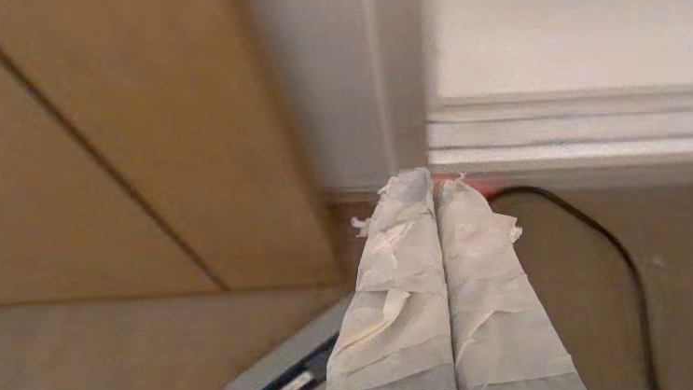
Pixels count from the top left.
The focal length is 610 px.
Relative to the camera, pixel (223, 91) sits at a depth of 450 millimetres.
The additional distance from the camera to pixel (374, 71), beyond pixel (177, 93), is 164 millimetres.
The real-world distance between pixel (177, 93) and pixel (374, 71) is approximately 230 millimetres.
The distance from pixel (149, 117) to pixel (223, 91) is 69 millimetres.
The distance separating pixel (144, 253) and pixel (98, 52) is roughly 334 millimetres.
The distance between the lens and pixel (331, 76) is 619 millimetres.
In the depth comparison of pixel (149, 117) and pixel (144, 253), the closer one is pixel (149, 117).
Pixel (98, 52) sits 415 millimetres from the camera.
